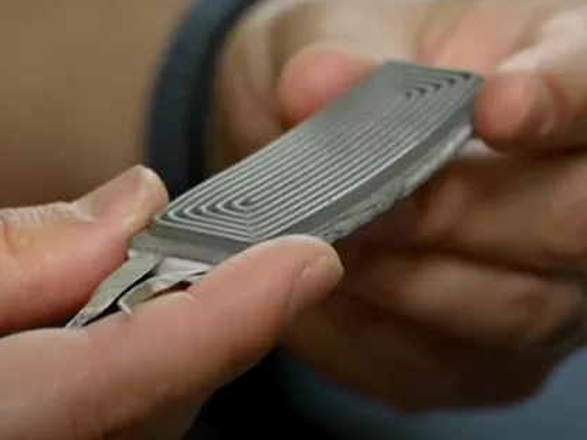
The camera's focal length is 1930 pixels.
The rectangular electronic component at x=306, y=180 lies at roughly 27.3 cm from the camera.
